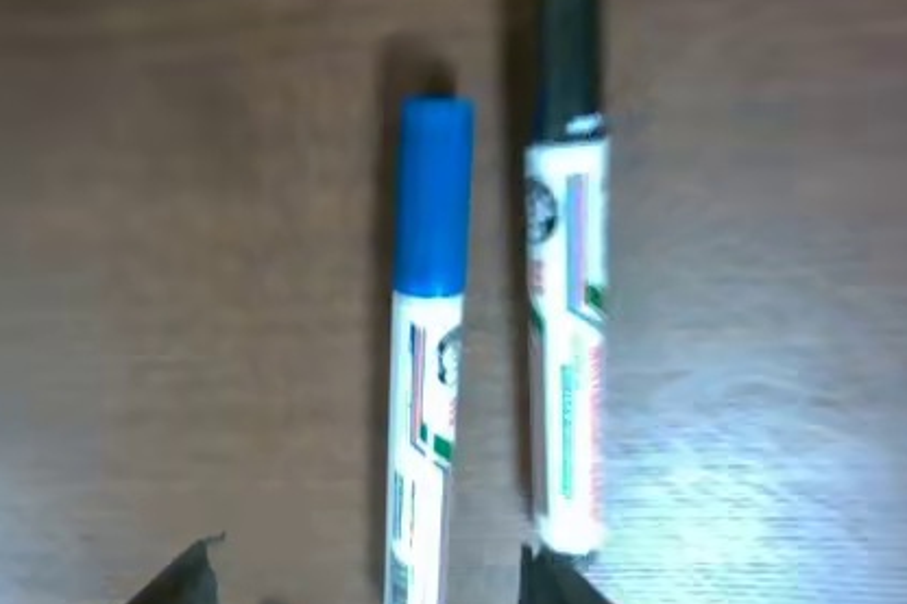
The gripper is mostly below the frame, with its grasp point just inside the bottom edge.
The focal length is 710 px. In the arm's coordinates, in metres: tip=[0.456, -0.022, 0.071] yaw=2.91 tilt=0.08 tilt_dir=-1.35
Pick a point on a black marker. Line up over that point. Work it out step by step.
Black marker: at (565, 308)
Spot straight below the gripper: (384, 381)
Gap right in the picture ≈ 0.037 m
Gap up in the picture ≈ 0.019 m
Picture right, in the arm's axes = (cos(yaw), sin(yaw)) = (cos(2.91), sin(2.91)) = (-0.973, 0.230)
Picture up, in the arm's axes = (-sin(yaw), cos(yaw)) = (-0.230, -0.973)
Move = gap right · picture right + gap up · picture up = 0.037 · (-0.973, 0.230) + 0.019 · (-0.230, -0.973) = (-0.040, -0.010) m
Target = tip + move = (0.456, -0.022) + (-0.040, -0.010) = (0.416, -0.032) m
Distance to move = √((-0.040)² + (-0.010)²) = 0.041 m
Already lined up (within 0.02 m)? 0.041 ≥ 0.02, so no
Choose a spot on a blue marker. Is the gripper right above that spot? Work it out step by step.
Blue marker: at (424, 376)
Spot straight below the gripper: (384, 381)
Gap right in the picture ≈ 0.009 m
Gap up in the picture ≈ 0.003 m
Picture right, in the arm's axes = (cos(yaw), sin(yaw)) = (cos(2.91), sin(2.91)) = (-0.973, 0.230)
Picture up, in the arm's axes = (-sin(yaw), cos(yaw)) = (-0.230, -0.973)
Move = gap right · picture right + gap up · picture up = 0.009 · (-0.973, 0.230) + 0.003 · (-0.230, -0.973) = (-0.009, -0.001) m
Target = tip + move = (0.456, -0.022) + (-0.009, -0.001) = (0.447, -0.023) m
Distance to move = √((-0.009)² + (-0.001)²) = 0.009 m
Lined up (within 0.02 m)? 0.009 < 0.02, so yes
